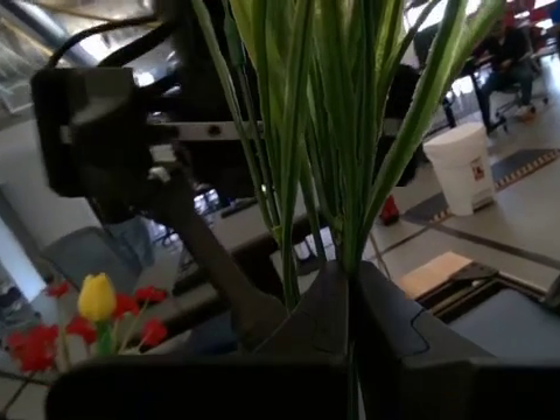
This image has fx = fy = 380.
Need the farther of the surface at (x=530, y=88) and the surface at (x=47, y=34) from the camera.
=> the surface at (x=530, y=88)
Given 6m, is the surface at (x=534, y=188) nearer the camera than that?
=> yes
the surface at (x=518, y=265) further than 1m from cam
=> yes
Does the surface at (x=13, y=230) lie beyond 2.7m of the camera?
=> yes
